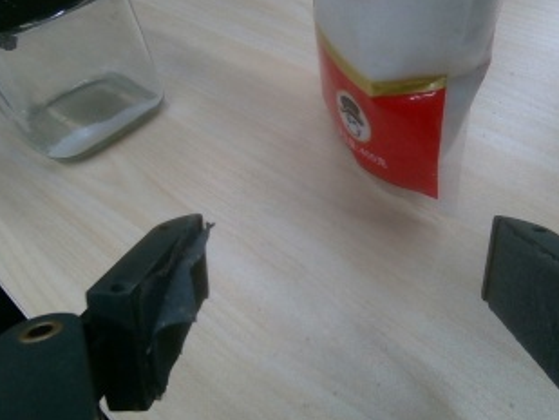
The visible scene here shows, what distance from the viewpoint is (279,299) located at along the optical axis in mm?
149

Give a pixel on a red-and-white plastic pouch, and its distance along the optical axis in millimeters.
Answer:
(397, 93), 120 millimeters

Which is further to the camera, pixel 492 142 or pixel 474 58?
pixel 492 142

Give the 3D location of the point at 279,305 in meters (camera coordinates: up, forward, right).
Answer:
(-0.036, 0.148, 0.000)

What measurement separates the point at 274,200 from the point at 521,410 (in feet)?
0.396

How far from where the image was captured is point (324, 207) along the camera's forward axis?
17.4 centimetres

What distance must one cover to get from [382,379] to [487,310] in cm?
4.6

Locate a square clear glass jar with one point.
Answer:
(62, 78)

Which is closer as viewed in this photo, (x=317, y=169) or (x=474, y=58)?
(x=474, y=58)

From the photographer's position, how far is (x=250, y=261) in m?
0.162

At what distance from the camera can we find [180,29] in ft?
0.975

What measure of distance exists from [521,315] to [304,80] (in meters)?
0.190

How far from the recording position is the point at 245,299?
0.495ft

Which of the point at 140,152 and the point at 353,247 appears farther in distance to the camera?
the point at 140,152

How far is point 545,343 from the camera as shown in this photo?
73mm

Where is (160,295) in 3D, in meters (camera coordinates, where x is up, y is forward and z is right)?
(-0.015, 0.072, -0.021)

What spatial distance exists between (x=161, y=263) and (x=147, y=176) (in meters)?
0.136

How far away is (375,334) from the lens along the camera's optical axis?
13.6cm

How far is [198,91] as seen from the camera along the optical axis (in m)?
0.243
